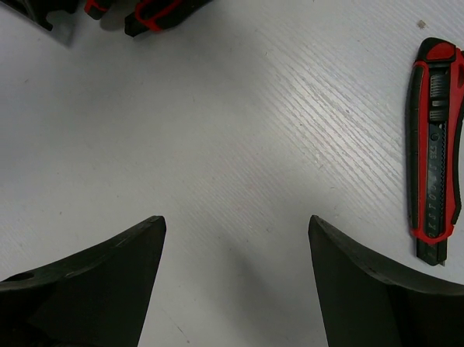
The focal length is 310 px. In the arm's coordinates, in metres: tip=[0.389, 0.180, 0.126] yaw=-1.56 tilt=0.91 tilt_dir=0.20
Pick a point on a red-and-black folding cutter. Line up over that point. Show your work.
Red-and-black folding cutter: pixel (152, 15)
Where the gripper would land: (273, 211)
Offset right in the image ≈ -0.103 m
Offset up in the image ≈ 0.169 m
Image right, in the arm's axes = (cos(yaw), sin(yaw)) = (cos(-1.56), sin(-1.56)) = (0.011, -1.000)
Image up, in the arm's axes = (-sin(yaw), cos(yaw)) = (1.000, 0.011)
Move = offset right × image right + offset up × image up = -0.103 × (0.011, -1.000) + 0.169 × (1.000, 0.011) = (0.168, 0.105) m
Goal = tip + move = (0.389, 0.180) + (0.168, 0.105) = (0.557, 0.285) m
Distance to move = √(0.168² + 0.105²) = 0.198 m
Already lined up (within 0.02 m)? 0.198 ≥ 0.02, so no
